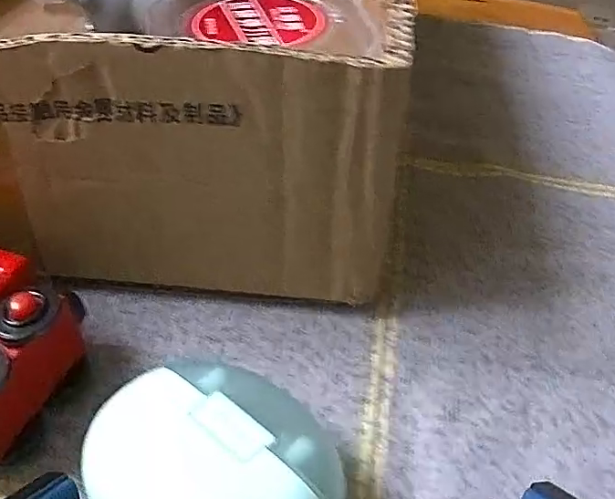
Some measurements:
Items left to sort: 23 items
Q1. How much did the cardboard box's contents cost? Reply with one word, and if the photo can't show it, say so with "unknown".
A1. Unknown

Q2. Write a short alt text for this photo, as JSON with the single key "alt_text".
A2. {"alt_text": "An open cardboard box, a rounded pale case and a red toy-like object on a grey surface with yellowish lines"}

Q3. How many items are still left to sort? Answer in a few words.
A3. 23 items

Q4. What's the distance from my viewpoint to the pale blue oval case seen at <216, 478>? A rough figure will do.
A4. Its depth is about 126mm.

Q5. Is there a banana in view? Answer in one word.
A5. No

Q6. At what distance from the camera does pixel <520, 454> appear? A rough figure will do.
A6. The depth is 158mm.

